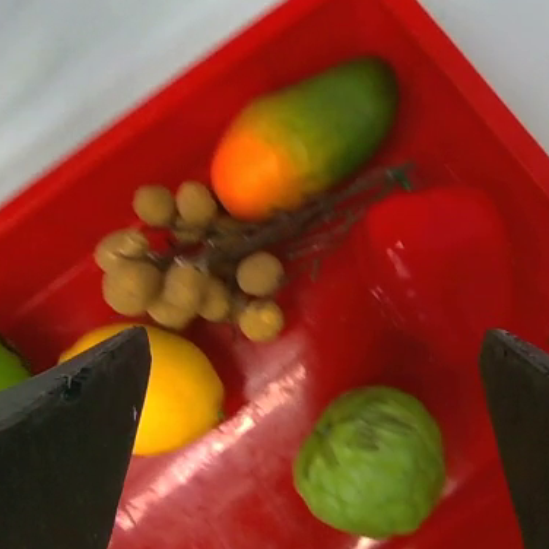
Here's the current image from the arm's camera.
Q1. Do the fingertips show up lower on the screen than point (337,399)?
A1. No

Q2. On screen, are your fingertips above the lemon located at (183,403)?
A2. Yes

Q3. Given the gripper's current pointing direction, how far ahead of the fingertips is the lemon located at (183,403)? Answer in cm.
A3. 4.9 cm

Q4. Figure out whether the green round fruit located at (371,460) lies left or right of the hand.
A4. Right

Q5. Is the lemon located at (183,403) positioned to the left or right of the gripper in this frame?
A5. Left

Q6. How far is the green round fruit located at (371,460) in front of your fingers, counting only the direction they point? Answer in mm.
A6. 13 mm

